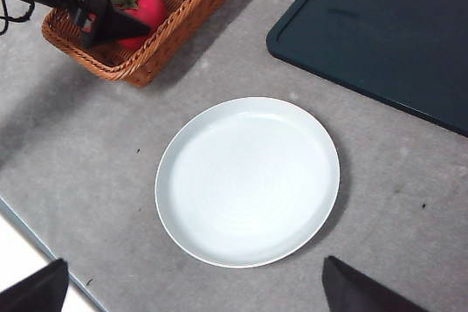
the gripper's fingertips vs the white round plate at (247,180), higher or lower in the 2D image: Lower.
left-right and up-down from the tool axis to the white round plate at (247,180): Right: 2.1 inches and down: 3.1 inches.
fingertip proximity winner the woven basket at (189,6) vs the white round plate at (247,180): The white round plate.
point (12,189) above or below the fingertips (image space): Above.
